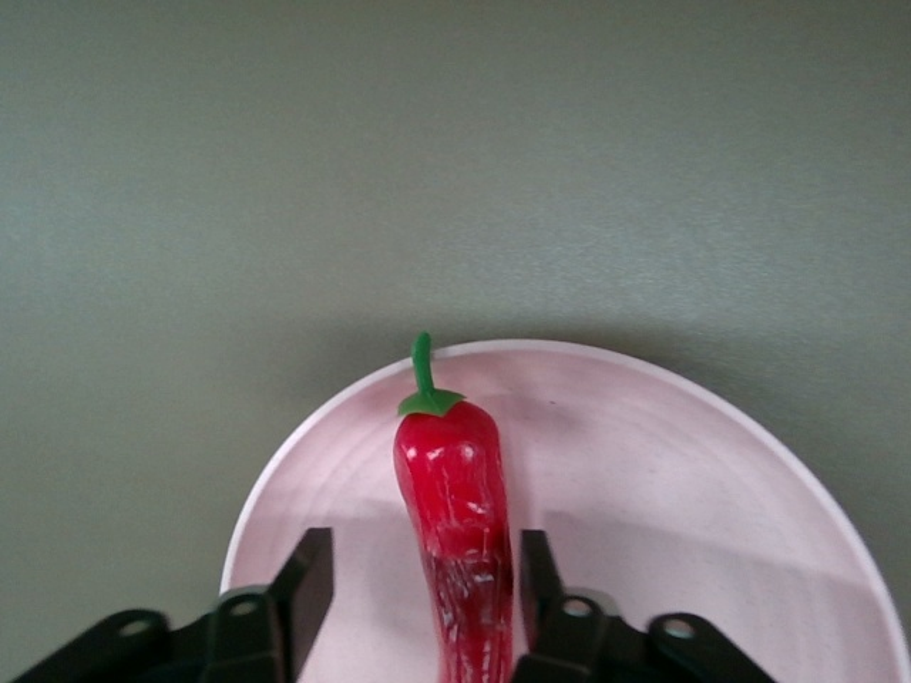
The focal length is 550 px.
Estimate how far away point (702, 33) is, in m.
0.16
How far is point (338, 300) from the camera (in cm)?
19.3
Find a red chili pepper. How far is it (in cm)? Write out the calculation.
Position in the image: (447, 440)
Opposite edges: (409, 514), (505, 502)
Size in pixels = √((505 − 409)² + (514 − 502)²) = 97 px
Physical size ≈ 2.7 cm
Depth = focal length × physical size / size in pixels = 550 × 2.7 / 97 = 15.3 cm
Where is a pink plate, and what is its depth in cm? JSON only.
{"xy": [669, 504], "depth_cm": 16.0}
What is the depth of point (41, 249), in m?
0.22
